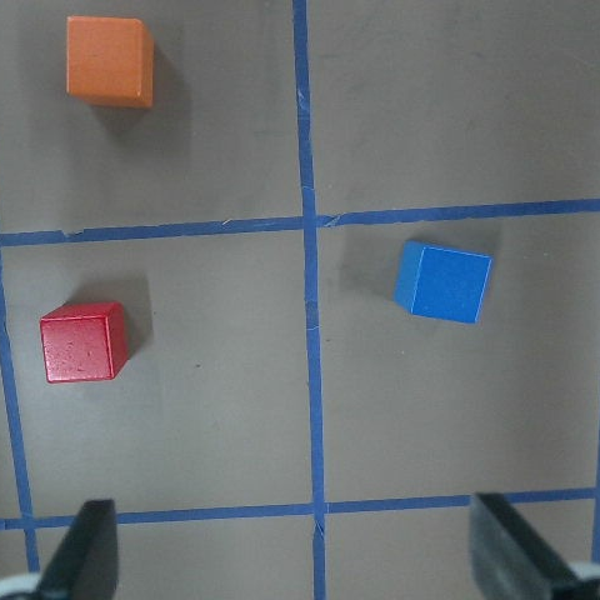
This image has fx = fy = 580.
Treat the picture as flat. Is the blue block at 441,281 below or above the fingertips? above
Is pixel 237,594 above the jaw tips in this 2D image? no
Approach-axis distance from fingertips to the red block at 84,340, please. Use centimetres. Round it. roughly 25 centimetres
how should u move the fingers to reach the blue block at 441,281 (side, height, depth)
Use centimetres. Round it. 12 centimetres right / 4 centimetres up / 25 centimetres forward
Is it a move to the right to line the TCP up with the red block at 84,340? no
